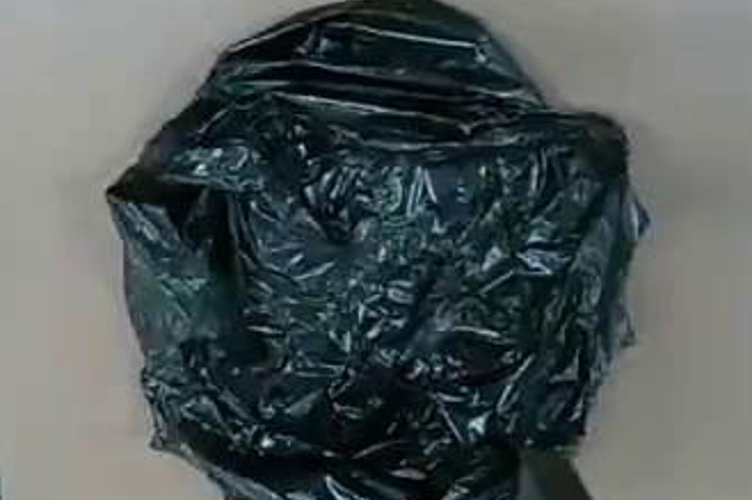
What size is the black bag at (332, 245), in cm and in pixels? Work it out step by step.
Physical span ≈ 33.1 cm
Endpoints: (169, 121), (582, 436)
Span in the image = √((582 − 169)² + (436 − 121)²) = 519 px
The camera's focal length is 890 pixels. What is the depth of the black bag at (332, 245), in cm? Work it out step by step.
Distance = focal length × physical span ÷ span in the image = 890 × 33.1 ÷ 519 = 56.8 cm
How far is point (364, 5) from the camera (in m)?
0.540
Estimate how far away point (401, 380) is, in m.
0.612
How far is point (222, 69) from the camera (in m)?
0.546
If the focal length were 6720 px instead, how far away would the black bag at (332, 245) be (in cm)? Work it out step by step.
Distance = focal length × physical span ÷ span in the image = 6720 × 33.1 ÷ 519 = 428.6 cm
